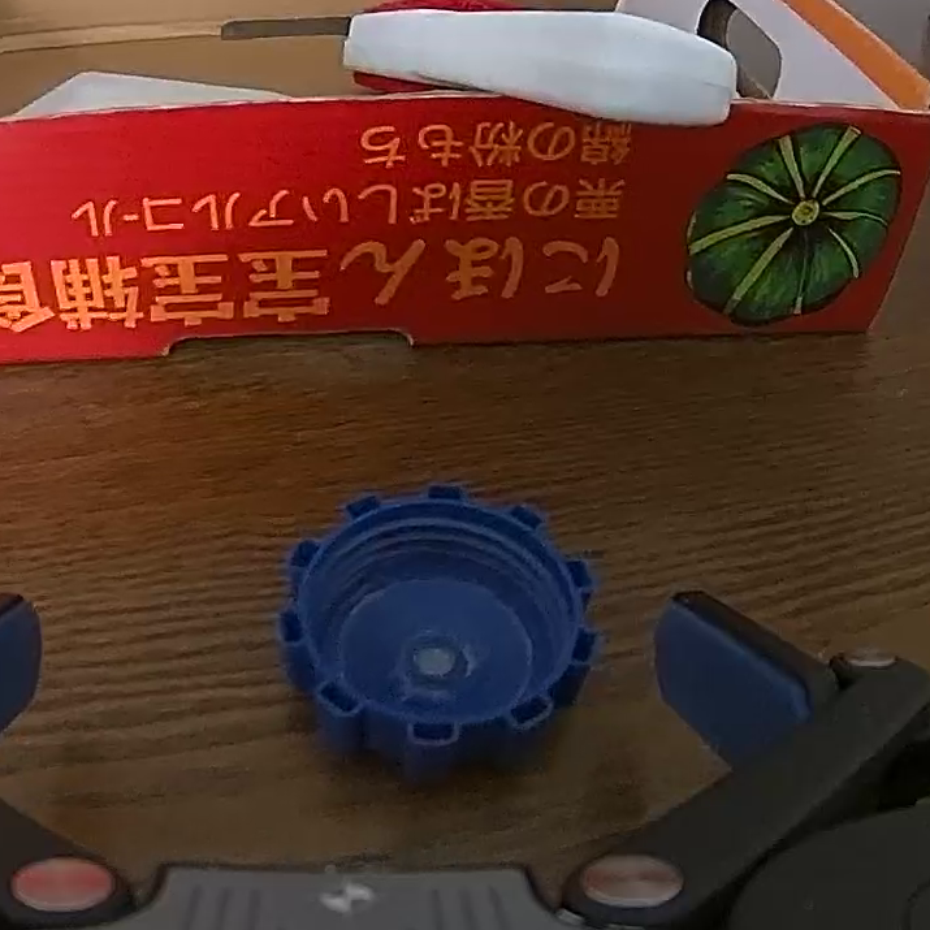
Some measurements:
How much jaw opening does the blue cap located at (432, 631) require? 5.0 cm
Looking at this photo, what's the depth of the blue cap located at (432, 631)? 16.2 cm
